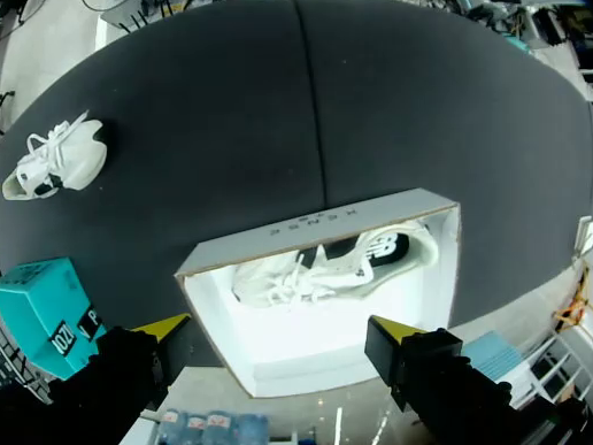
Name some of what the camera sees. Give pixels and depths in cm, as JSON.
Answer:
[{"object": "boxed sneaker", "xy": [333, 267], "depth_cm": 28.1}]

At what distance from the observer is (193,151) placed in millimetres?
325

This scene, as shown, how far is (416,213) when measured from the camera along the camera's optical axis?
27.0 centimetres

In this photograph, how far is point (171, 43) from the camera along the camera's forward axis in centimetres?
26.7

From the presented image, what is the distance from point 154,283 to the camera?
387 mm

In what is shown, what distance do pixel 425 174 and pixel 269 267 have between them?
0.29 m

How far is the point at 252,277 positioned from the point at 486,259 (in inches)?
19.36

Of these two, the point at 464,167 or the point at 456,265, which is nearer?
the point at 456,265

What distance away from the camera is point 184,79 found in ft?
0.95

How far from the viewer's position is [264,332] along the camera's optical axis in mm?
416

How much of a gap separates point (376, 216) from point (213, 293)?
0.27 meters

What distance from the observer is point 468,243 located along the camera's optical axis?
15.57 inches

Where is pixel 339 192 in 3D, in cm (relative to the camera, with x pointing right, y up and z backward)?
(6.4, 4.4, -35.6)

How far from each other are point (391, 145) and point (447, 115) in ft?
0.43

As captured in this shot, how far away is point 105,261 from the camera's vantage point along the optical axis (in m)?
0.37

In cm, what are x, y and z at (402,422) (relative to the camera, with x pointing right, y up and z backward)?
(135.9, -241.6, -199.6)

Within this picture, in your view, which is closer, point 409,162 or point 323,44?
point 323,44
